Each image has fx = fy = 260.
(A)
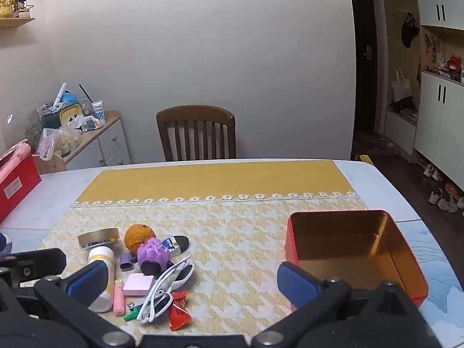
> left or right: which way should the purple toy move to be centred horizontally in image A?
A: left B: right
B
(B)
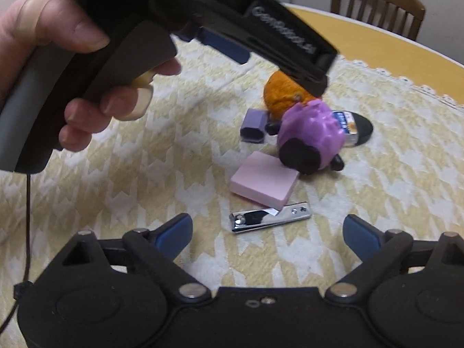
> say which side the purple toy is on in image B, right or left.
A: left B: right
B
